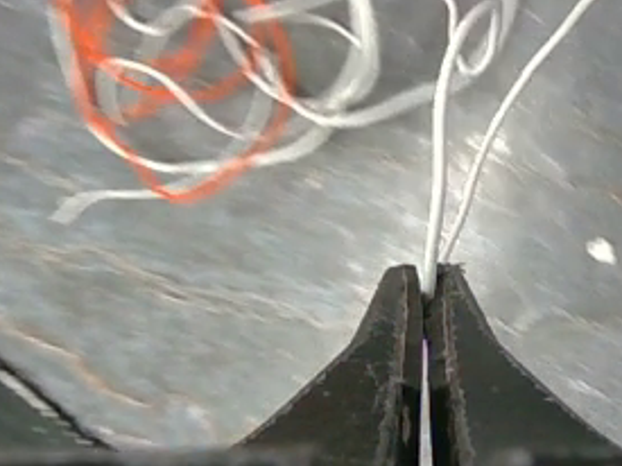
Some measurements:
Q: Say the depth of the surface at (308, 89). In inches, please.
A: approximately 11.8 in
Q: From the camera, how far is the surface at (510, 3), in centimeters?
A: approximately 26.6 cm
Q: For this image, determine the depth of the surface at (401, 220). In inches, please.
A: approximately 11.2 in
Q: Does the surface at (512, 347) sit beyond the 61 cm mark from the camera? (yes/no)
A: no
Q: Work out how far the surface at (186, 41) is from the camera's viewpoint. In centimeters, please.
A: approximately 32.3 cm
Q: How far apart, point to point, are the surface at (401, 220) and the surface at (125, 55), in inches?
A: approximately 5.0 in
